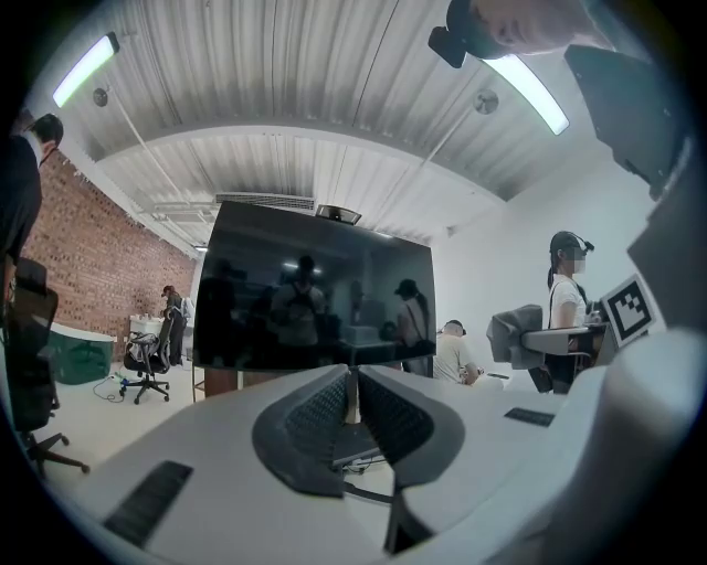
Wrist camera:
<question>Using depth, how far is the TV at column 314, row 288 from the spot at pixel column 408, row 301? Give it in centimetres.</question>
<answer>60.0 cm</answer>
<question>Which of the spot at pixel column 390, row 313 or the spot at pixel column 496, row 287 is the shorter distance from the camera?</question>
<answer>the spot at pixel column 390, row 313</answer>
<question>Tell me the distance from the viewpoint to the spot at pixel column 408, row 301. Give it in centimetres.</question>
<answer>104.3 cm</answer>
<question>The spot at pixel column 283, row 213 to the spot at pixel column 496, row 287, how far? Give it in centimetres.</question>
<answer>307.2 cm</answer>
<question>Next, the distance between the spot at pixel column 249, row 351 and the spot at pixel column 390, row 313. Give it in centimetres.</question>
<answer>77.5 cm</answer>
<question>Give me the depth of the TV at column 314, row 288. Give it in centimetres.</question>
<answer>82.4 cm</answer>
